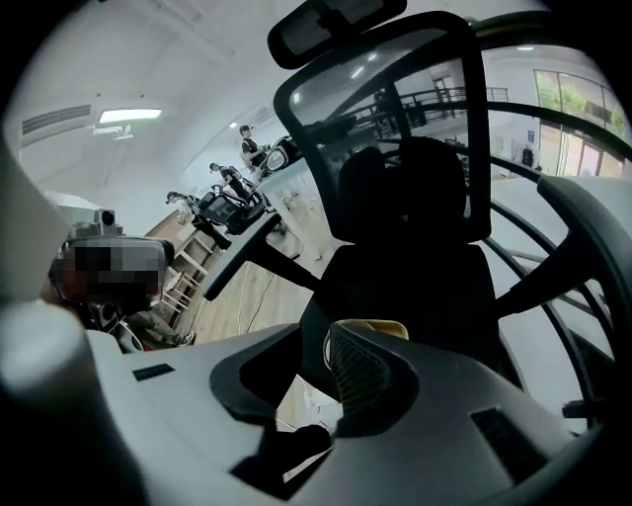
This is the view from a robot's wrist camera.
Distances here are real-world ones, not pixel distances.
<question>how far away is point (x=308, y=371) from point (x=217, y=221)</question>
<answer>2188 millimetres</answer>
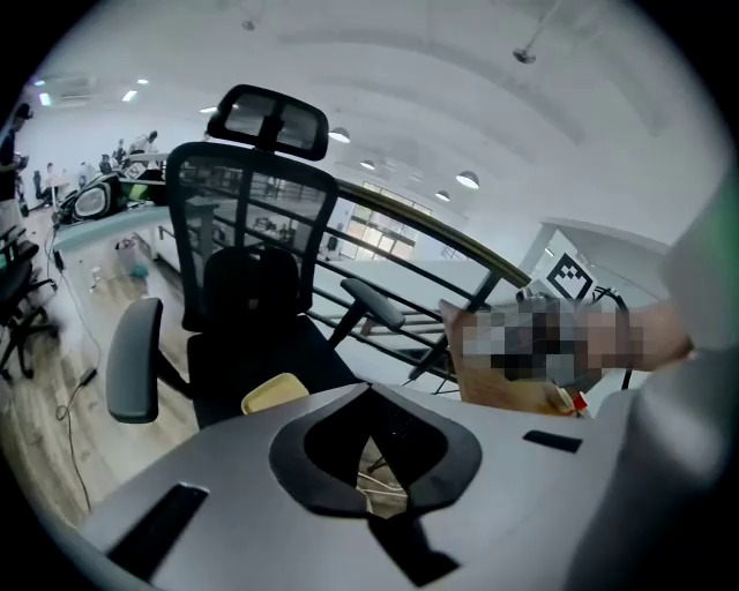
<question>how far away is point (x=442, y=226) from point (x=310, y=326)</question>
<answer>714 millimetres</answer>
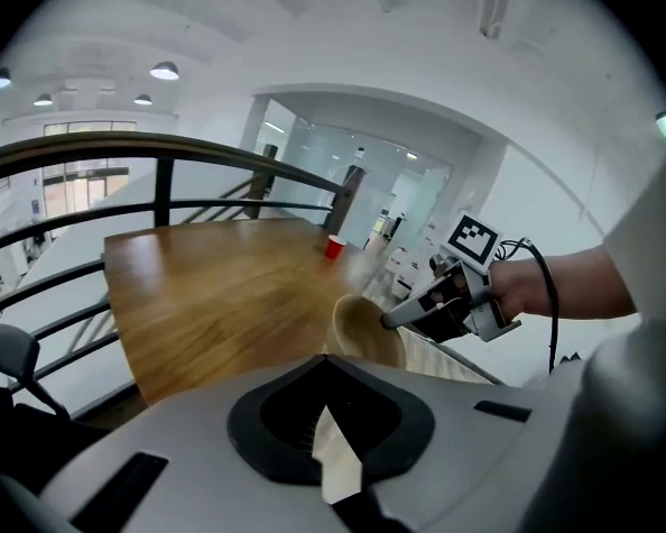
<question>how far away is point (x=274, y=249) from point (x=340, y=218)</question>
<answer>1384 millimetres</answer>
